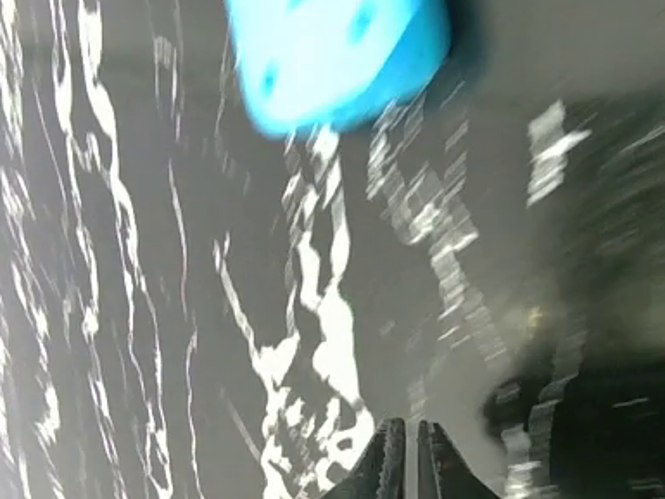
I'd like the distance from the camera to the light blue plug near x=339, y=25. Report lengths in cm.
14.0
How far do I need to slide sideways to line up with the light blue plug near x=339, y=25, in cm? Count right as positive.
-1.4
